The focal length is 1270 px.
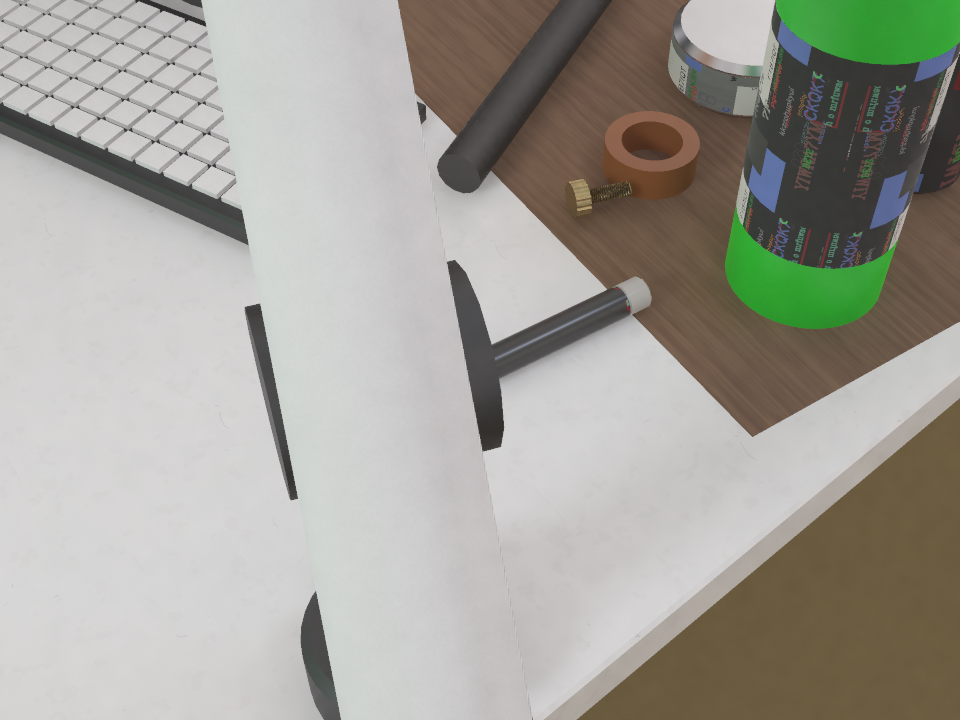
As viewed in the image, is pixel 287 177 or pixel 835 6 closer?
pixel 287 177

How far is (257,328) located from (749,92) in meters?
0.430

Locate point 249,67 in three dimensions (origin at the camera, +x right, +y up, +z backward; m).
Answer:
(-0.048, 0.061, -0.265)

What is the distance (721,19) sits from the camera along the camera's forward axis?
0.707 metres

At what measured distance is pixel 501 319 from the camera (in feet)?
1.991

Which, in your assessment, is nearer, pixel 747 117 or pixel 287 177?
pixel 287 177

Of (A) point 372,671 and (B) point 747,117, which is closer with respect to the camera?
(A) point 372,671

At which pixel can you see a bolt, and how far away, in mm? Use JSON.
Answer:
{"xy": [587, 196], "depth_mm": 639}

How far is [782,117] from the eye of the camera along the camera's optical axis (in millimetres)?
529

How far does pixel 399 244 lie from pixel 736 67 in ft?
1.510

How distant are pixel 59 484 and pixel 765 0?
0.461 meters

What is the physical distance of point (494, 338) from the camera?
59.9 centimetres

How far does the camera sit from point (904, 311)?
0.608 metres

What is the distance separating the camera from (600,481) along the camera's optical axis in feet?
1.785

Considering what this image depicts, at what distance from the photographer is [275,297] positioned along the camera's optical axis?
0.270 m

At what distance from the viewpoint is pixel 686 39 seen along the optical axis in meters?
0.696

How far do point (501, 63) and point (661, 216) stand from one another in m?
0.154

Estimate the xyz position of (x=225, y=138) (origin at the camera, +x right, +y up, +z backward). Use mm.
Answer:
(-134, 117, -672)
